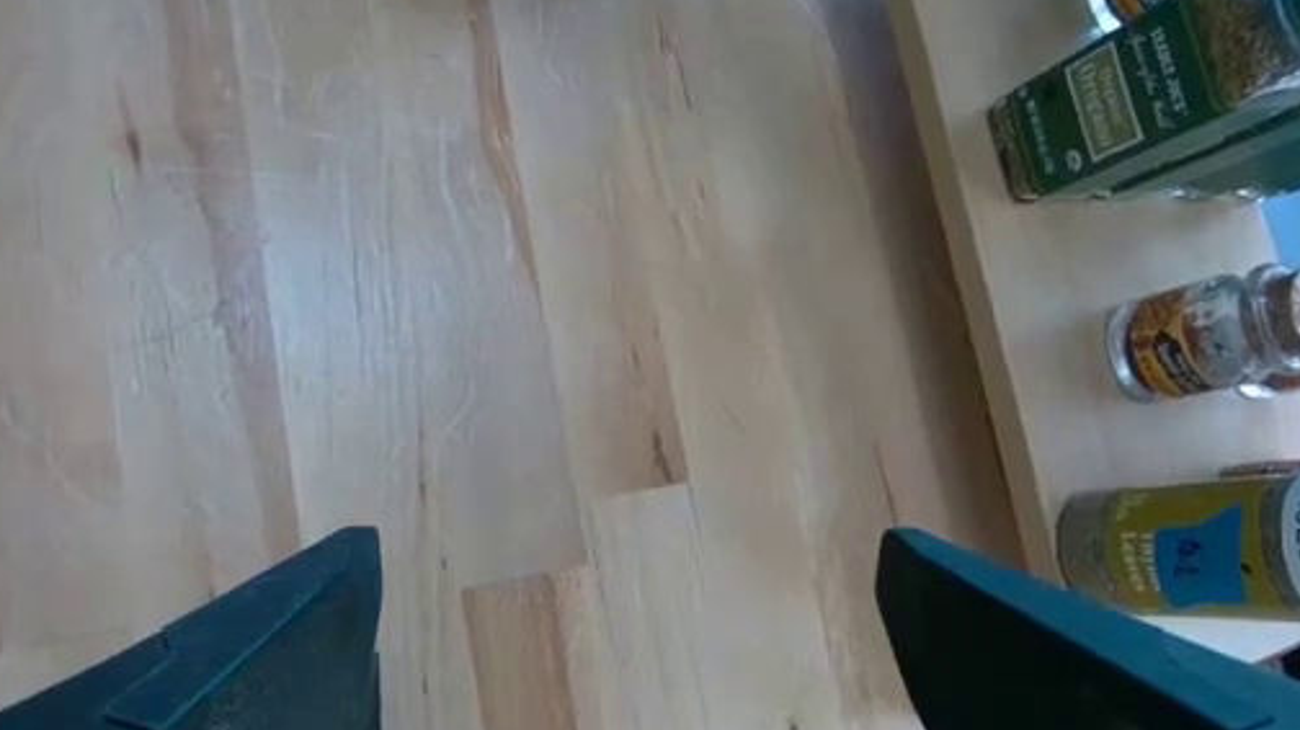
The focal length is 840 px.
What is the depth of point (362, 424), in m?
0.249
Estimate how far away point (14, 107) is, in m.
0.226
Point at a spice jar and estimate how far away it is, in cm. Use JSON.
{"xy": [1229, 545], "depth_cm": 24.4}
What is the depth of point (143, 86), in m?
0.241
